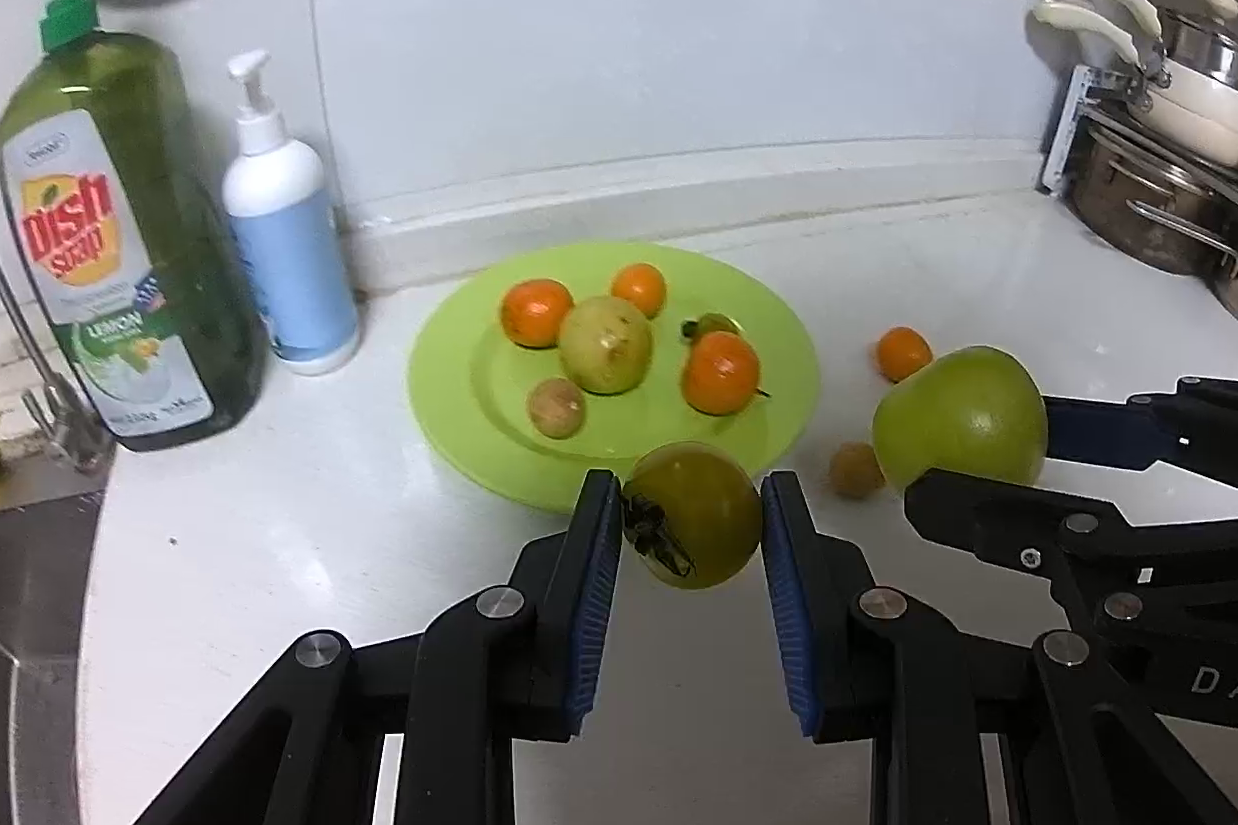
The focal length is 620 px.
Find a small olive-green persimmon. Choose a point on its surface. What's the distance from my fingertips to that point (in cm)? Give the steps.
Where the fingertips would meet: at (688, 491), depth ≈ 13.1 cm
Small olive-green persimmon: at (691, 515), depth ≈ 10.7 cm
Ahead = object depth - fingertip depth = 10.7 - 13.1 = -2.4 cm
Right of the fingertips ≈ 0.1 cm
Down from the fingertips ≈ -0.2 cm
Straight-line distance = sqrt(ahead^2 + right^2 + down^2) = sqrt((-2.4)^2 + 0.1^2 + (-0.2)^2) = 2.4 cm
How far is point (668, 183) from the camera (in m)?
0.442
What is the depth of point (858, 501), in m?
0.278
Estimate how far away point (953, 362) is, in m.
0.146
